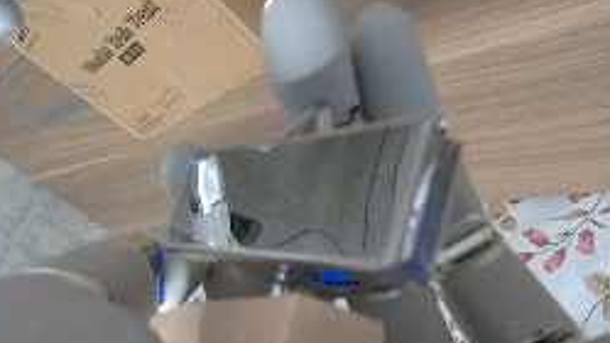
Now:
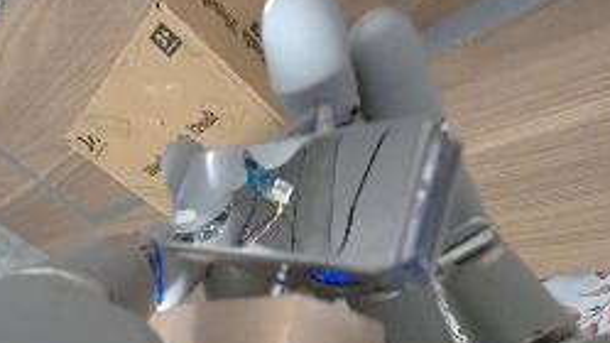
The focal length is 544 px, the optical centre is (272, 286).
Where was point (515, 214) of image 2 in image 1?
[490, 130]
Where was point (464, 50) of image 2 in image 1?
out of view
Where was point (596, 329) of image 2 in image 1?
[563, 255]
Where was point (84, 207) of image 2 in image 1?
[30, 104]
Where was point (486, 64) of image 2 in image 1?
out of view
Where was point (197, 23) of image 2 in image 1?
out of view
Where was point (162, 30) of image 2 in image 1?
out of view
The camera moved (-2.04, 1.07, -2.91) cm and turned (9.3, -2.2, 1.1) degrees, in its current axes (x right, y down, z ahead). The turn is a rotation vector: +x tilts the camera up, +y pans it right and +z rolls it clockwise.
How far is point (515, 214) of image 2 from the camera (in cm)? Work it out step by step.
Match in image 1: (490, 130)
Lens distortion: small, but non-square pixels can throw off triangulation
Depth ≈ 47.3 cm
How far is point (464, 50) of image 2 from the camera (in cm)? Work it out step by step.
Match in image 1: out of view, so can't triangulate
Depth ≈ 36.3 cm
